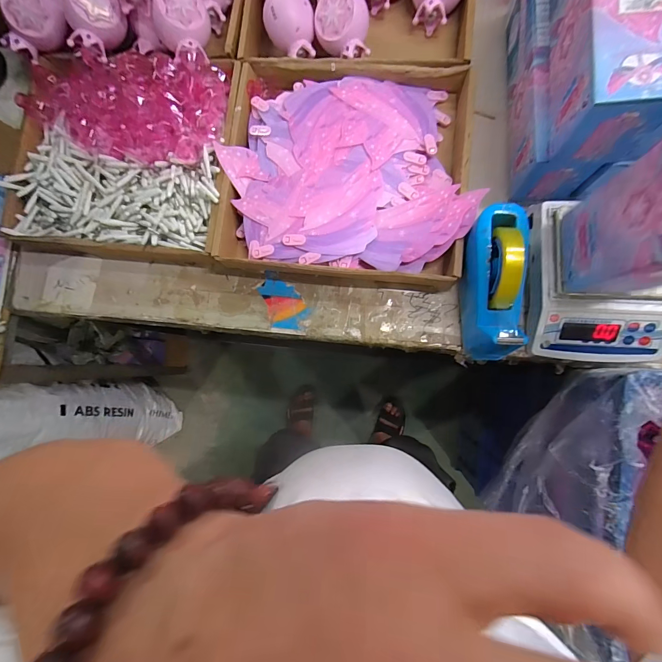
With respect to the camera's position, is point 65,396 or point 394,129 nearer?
point 394,129

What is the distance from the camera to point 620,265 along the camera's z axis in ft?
1.207

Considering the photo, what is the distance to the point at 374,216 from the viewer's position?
55.6cm

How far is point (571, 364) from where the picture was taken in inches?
21.43

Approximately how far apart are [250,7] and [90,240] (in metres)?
0.494

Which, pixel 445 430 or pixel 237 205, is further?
pixel 445 430

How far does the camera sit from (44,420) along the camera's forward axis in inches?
34.15

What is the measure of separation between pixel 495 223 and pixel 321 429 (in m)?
0.977

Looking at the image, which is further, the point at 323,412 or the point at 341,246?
the point at 323,412

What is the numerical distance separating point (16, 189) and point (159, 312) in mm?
319

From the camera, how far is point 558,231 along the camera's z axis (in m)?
0.488

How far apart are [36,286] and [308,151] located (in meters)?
0.551

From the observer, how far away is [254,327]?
59.5 cm

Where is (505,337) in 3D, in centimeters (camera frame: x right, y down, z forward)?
(21.7, 0.8, 44.4)

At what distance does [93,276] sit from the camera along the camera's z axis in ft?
2.107

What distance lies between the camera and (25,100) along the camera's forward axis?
62.7 cm

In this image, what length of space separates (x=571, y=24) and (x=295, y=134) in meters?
0.380

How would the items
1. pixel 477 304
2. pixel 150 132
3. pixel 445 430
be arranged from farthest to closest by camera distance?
pixel 445 430 → pixel 150 132 → pixel 477 304

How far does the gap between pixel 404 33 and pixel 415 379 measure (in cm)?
95.6

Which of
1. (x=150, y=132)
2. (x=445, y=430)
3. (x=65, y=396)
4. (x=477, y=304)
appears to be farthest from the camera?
(x=445, y=430)

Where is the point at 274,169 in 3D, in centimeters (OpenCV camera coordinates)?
(-9.1, -26.2, 57.7)

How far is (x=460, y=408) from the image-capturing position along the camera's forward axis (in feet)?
3.816

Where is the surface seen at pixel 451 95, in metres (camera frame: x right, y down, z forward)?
(0.206, -0.403, 0.608)
